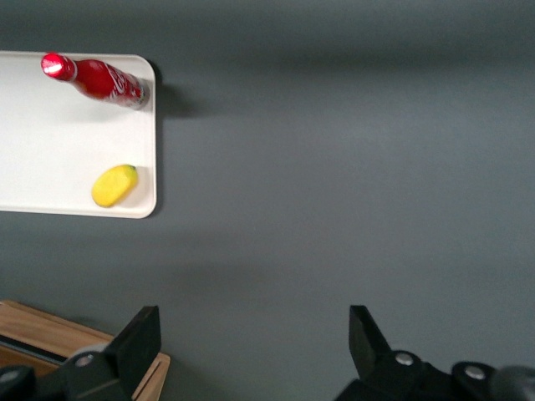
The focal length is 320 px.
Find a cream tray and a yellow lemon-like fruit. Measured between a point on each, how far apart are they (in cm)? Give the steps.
Cream tray: pixel (50, 150), depth ≈ 55.4 cm
Yellow lemon-like fruit: pixel (114, 185), depth ≈ 51.1 cm
Offset across the image ≈ 14.6 cm
Depth offset = 55.4 − 51.1 = 4.3 cm
Straight-line distance = √(offset across the image² + depth offset²) = √(14.6² + 4.3²) = 15.2 cm
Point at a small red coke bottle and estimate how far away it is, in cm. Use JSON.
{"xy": [101, 79], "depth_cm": 40.6}
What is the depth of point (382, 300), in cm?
56.6
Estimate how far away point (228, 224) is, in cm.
55.8
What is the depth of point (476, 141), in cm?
51.7
